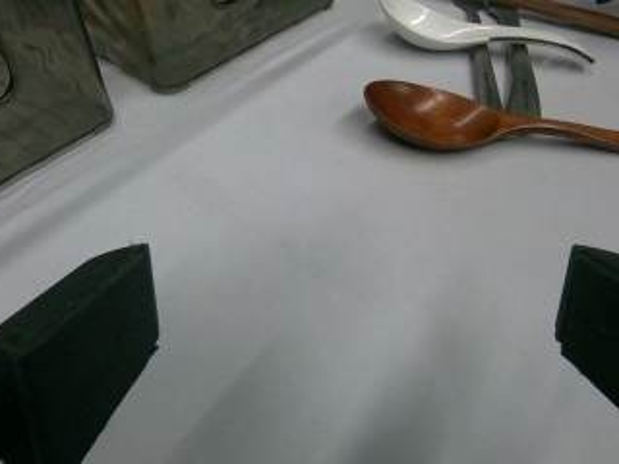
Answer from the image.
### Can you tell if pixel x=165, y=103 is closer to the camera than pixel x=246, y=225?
No

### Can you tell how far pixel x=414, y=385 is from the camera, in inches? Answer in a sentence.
It's roughly 5.0 in from the lens.

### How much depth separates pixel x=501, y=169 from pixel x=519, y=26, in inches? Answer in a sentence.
Pixel x=519, y=26 is farther by 3.5 in.

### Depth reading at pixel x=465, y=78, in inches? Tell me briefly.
9.4 in, roughly.

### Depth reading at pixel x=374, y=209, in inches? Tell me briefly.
Approximately 6.7 in.

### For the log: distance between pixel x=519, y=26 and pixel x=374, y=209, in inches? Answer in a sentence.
I get 8.2 in.

